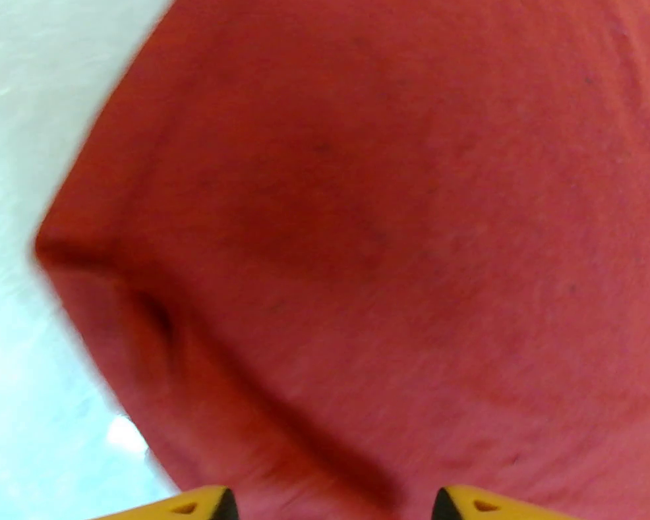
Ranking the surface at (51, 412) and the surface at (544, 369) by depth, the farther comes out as the surface at (544, 369).
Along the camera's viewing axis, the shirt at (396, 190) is 14.4 cm out.
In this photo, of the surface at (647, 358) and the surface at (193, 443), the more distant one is the surface at (647, 358).
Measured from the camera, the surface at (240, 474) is 13.7 cm away.
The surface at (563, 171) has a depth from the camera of 15.4 cm.
